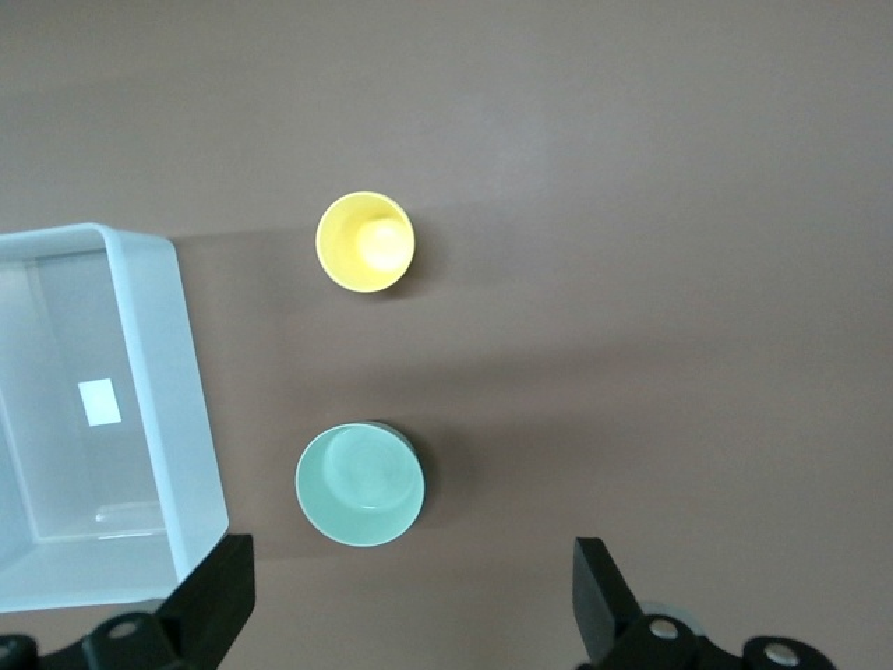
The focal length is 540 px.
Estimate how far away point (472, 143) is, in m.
0.473
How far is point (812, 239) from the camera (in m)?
0.465
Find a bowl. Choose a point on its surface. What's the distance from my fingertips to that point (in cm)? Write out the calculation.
Where the fingertips would meet: at (416, 545), depth ≈ 16.4 cm
Bowl: at (357, 475), depth ≈ 53.6 cm
Ahead = object depth - fingertip depth = 53.6 - 16.4 = 37.2 cm
Right of the fingertips ≈ -8.2 cm
Down from the fingertips ≈ 7.1 cm
Distance = √(ahead² + right² + down²) = √(37.2² + (-8.2)² + 7.1²) = 38.7 cm
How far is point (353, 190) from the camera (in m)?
0.488
